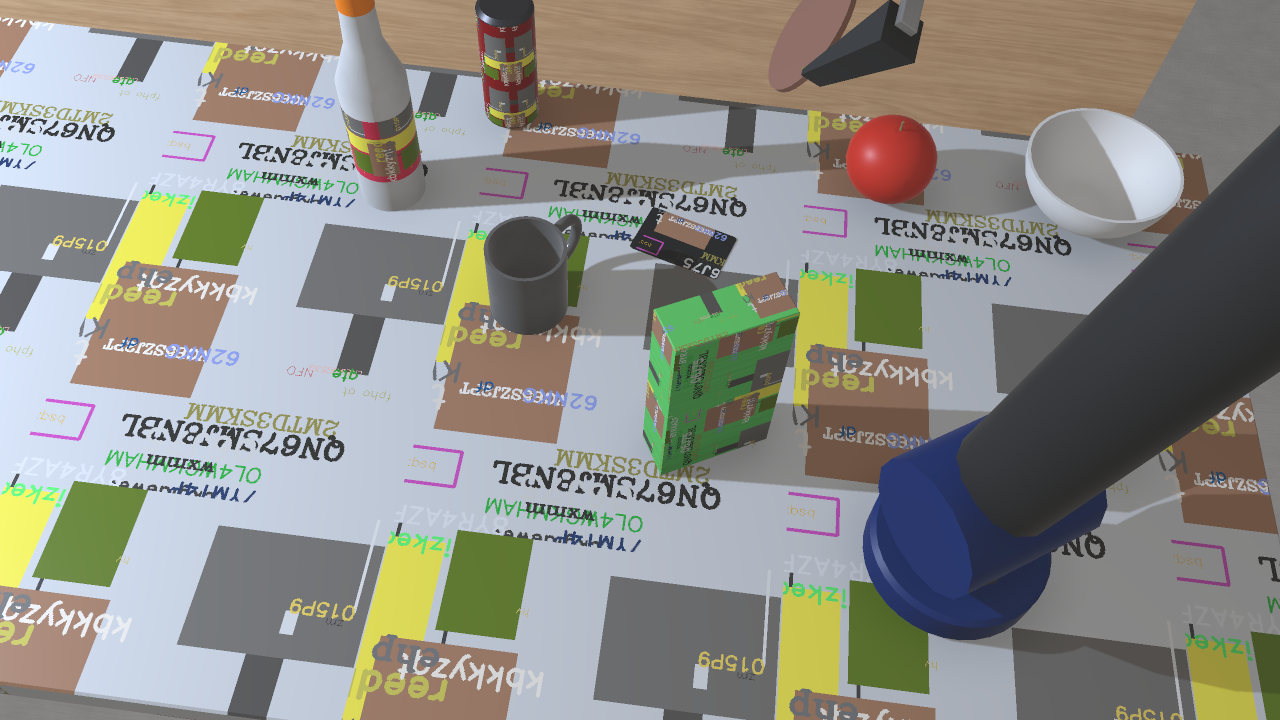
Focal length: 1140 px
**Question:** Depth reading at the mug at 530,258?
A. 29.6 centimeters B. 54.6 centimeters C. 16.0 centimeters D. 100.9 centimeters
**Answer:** D.

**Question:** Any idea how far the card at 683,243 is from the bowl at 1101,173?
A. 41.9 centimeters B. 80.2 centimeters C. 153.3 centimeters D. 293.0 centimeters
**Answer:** A.

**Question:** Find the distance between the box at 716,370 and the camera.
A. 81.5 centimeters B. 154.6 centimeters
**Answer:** A.

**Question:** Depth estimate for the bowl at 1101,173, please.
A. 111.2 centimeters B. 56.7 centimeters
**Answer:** A.

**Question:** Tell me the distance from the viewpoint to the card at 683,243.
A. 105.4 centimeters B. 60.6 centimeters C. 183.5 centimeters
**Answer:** A.

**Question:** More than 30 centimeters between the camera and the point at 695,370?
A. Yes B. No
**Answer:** A.

